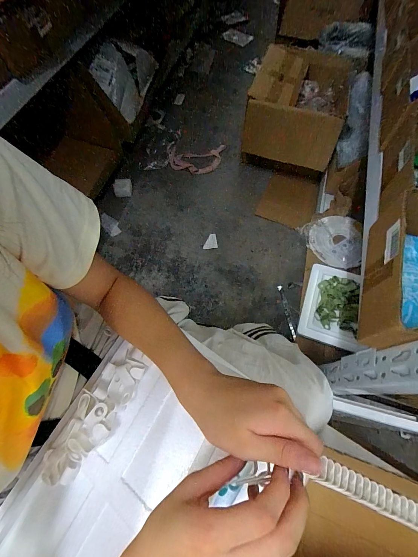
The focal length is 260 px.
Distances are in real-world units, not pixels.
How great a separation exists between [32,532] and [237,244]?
32.53 inches

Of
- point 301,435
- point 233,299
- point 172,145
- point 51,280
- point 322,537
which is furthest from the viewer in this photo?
point 172,145

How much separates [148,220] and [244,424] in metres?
0.914

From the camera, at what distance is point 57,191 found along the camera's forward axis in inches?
9.95

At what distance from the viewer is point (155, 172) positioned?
1.097 m

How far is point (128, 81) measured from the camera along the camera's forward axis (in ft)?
3.057

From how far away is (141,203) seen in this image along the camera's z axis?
1031mm

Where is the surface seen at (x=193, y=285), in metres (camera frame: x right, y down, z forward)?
(-0.052, 0.025, 0.878)

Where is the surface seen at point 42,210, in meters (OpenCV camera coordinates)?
(-0.152, -0.061, 0.232)

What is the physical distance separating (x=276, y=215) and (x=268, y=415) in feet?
3.298

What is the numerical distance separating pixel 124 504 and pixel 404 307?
0.389m

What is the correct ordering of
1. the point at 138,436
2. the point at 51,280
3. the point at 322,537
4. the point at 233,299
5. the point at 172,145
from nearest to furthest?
1. the point at 51,280
2. the point at 138,436
3. the point at 322,537
4. the point at 233,299
5. the point at 172,145

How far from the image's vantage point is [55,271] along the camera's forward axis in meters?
0.259

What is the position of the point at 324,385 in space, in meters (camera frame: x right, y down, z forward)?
(0.163, 0.151, 0.360)

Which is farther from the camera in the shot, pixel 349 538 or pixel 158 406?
pixel 349 538

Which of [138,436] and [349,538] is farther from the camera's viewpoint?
[349,538]

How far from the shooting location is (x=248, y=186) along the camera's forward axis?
3.546 ft

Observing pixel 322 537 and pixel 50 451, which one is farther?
pixel 322 537

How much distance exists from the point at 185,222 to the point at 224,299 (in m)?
0.346

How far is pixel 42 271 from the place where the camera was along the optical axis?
0.253 m

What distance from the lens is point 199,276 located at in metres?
0.897

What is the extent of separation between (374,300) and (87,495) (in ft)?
1.332

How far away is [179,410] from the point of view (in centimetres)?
30.0
